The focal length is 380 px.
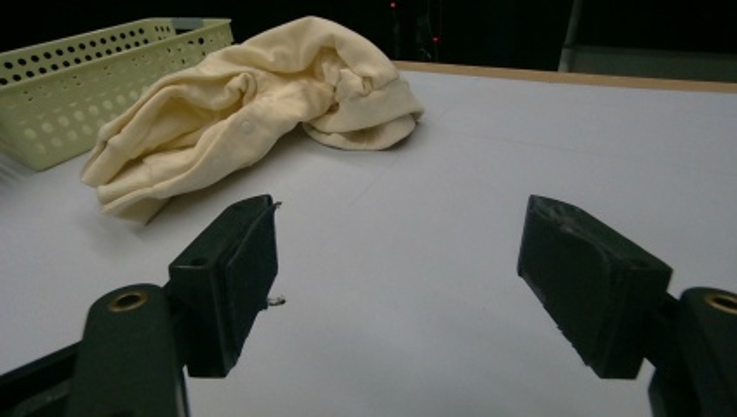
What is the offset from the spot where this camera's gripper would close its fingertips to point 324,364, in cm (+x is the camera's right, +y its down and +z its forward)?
(-2.9, 6.5, 6.0)

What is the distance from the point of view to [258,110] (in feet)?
0.992

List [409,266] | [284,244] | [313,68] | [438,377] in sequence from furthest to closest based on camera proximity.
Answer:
[313,68] → [284,244] → [409,266] → [438,377]

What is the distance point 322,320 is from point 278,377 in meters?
0.034

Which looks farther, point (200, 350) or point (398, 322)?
point (398, 322)

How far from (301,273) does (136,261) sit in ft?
0.379

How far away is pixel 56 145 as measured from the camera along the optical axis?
369 millimetres

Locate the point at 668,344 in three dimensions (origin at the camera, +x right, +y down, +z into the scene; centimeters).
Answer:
(5.0, 2.3, 6.3)

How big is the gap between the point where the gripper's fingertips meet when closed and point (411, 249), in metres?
0.117

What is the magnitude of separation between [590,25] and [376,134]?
147.0cm

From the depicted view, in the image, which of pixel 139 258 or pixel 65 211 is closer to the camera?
pixel 139 258

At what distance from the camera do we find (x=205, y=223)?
0.271 metres

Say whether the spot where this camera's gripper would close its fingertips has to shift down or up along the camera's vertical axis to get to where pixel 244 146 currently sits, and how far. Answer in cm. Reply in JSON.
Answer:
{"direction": "up", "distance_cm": 5.4}

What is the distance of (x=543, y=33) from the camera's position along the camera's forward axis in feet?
4.797

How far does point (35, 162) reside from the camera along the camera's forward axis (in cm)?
36.3

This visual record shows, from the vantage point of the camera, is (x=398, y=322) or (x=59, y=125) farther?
(x=59, y=125)

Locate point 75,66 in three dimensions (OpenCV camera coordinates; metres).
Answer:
(-0.285, -0.138, 0.365)

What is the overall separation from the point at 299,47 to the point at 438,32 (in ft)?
5.060

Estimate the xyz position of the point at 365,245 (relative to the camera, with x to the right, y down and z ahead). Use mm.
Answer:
(-1, 23, 233)

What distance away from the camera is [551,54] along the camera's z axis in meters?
1.500

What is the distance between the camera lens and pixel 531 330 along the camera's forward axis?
6.81 inches

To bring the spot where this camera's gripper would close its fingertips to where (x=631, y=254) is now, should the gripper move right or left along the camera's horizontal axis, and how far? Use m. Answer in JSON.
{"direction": "right", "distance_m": 0.039}

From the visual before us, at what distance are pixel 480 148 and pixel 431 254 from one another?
13.4 centimetres

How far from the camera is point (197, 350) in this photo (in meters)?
0.070

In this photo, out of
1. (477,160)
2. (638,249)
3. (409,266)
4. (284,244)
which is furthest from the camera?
(477,160)

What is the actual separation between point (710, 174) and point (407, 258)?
8.37 inches

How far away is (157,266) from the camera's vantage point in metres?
0.239
